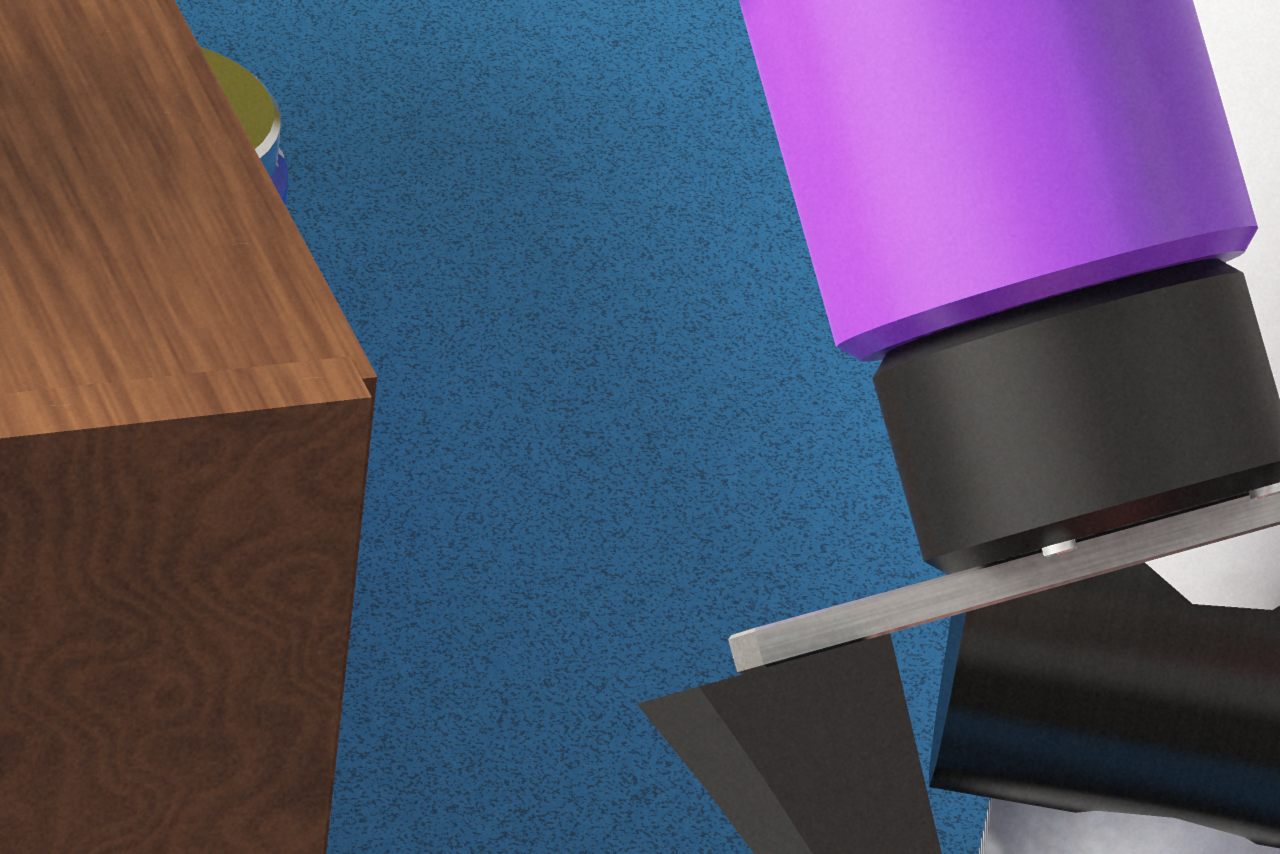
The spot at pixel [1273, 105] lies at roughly 40.1 inches from the camera.
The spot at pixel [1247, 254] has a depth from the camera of 41.0 inches.
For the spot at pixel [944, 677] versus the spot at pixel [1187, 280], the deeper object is the spot at pixel [944, 677].
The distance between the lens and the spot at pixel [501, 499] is 56.8 inches.
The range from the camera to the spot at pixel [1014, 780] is 44.2 inches.
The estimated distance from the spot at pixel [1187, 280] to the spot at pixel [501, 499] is 29.1 inches.
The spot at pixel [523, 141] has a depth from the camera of 63.3 inches.
